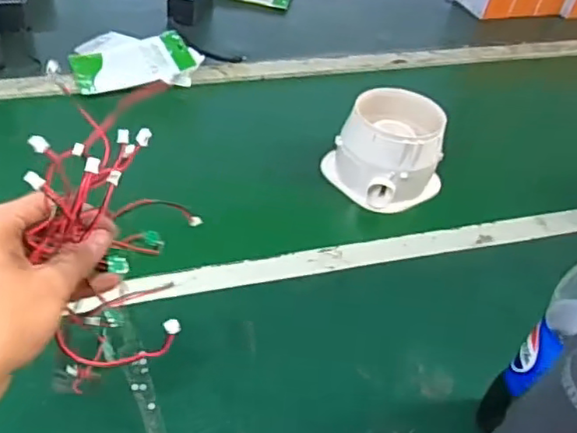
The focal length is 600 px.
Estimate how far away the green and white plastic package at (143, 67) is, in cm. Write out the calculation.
Edges: (69, 67), (201, 54)
True span ≈ 21.5 cm
Span in pixels = sqrt((201 - 69)^2 + (67 - 54)^2) = 133 px
Distance from the camera = focal length * true span / span in pixels = 600 * 21.5 / 133 = 97.0 cm
